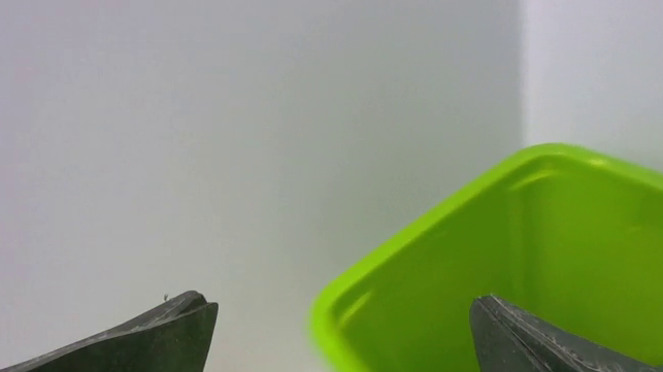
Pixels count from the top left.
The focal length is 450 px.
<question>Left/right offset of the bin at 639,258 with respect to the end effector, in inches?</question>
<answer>10.0 right</answer>
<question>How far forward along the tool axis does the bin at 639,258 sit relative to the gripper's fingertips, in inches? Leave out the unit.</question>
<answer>6.1</answer>
